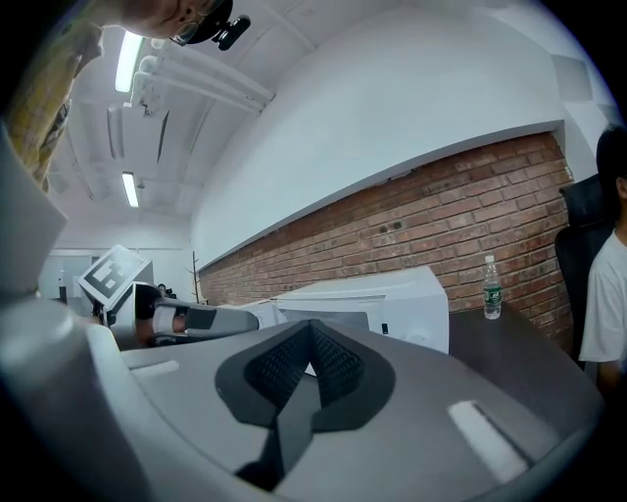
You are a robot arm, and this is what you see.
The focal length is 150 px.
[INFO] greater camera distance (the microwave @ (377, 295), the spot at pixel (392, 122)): spot at pixel (392, 122)
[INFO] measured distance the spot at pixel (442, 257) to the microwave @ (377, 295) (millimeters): 525
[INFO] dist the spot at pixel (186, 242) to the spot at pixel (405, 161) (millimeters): 4736
